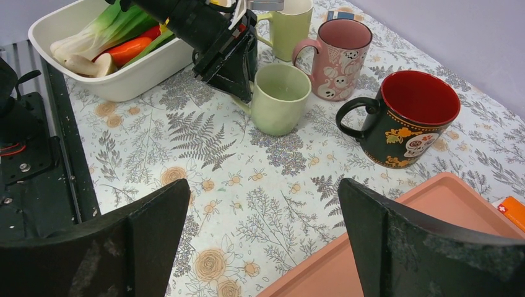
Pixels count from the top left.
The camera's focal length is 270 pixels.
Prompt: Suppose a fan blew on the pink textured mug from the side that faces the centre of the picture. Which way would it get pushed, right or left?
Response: Right.

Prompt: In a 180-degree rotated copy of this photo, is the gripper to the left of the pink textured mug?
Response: No.

